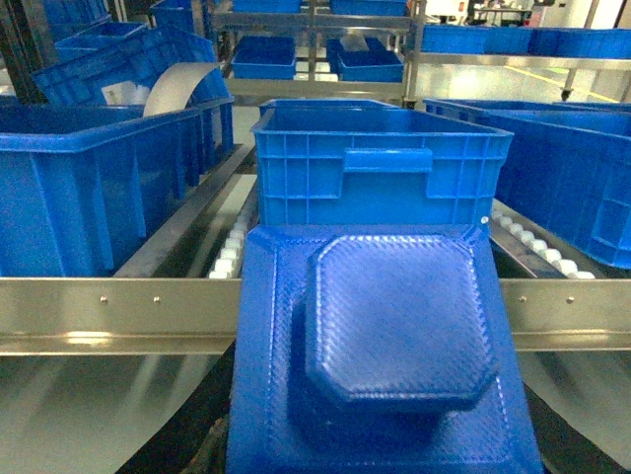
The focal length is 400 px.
The curved white sheet located at (182, 83) has a depth from the camera of 77 centimeters.
Between pixel (565, 269) and pixel (114, 346), the one closer to the camera is pixel (114, 346).
Pixel (565, 296) appears at a camera distance of 47 centimeters.
Relative to pixel (603, 250), pixel (175, 138) is further back by 16 centimeters.
